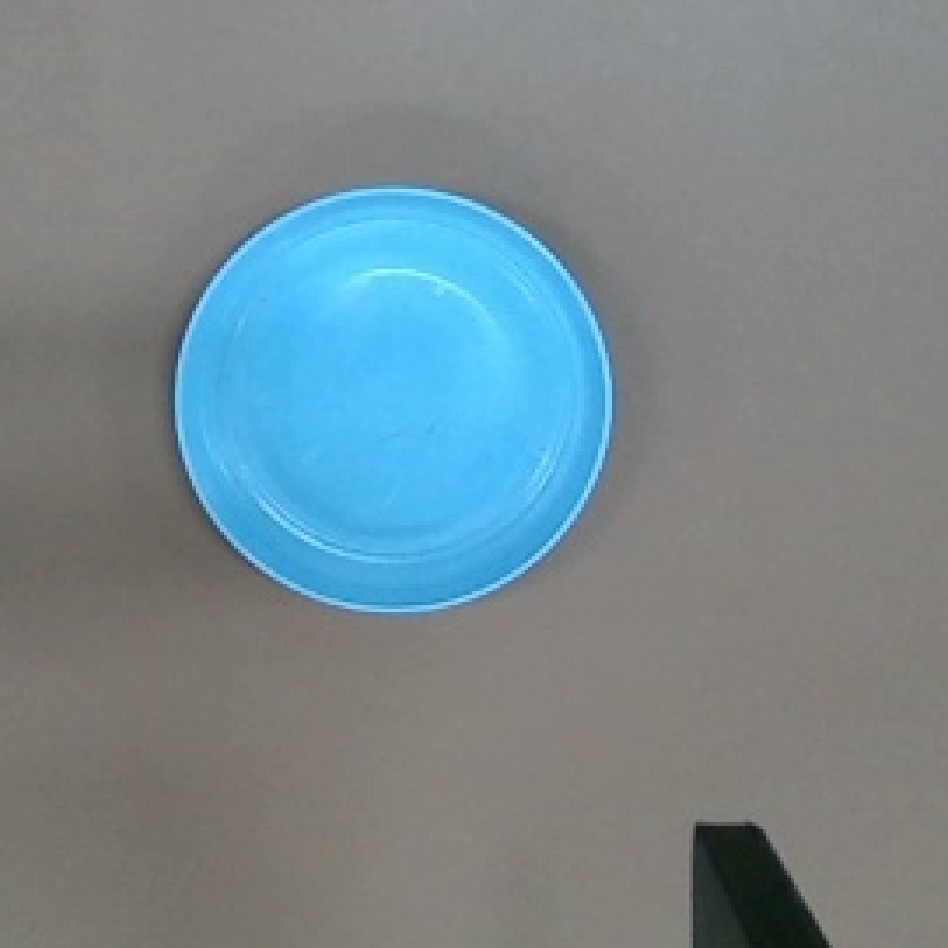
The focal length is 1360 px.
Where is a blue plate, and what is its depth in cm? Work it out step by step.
Position in the image: (393, 397)
Endpoints: (176, 400), (610, 400)
Size in pixels = 610 - 176 = 434 px
Physical size ≈ 19.7 cm
Distance = focal length · physical size / size in pixels = 1360 · 19.7 / 434 = 61.7 cm
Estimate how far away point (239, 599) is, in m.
0.659
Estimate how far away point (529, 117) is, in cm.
61.5
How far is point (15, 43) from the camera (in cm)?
61.0
